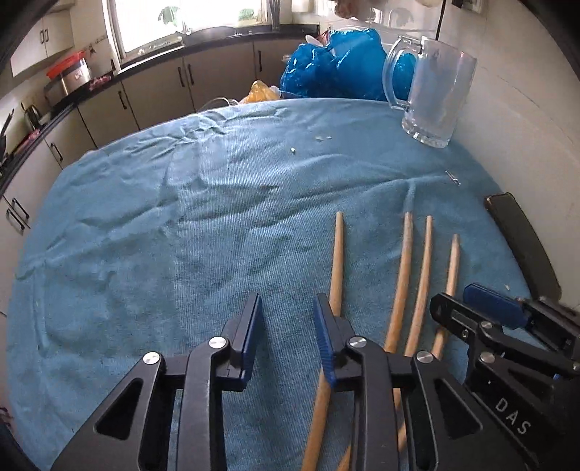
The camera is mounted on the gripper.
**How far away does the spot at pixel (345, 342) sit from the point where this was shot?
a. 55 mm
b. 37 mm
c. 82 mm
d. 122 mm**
c.

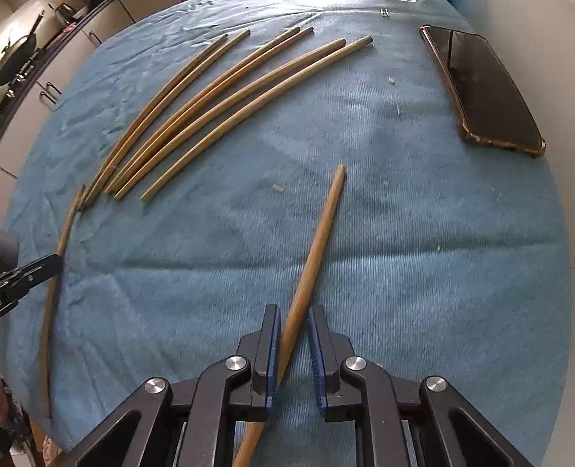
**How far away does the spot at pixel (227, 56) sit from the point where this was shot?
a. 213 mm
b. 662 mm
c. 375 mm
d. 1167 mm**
a.

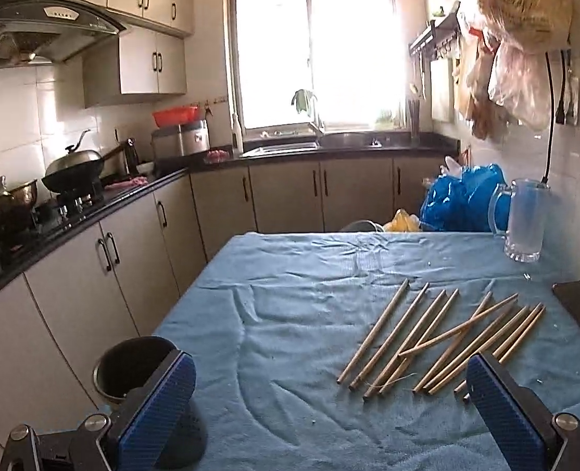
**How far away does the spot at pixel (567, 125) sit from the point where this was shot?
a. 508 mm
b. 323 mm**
a.

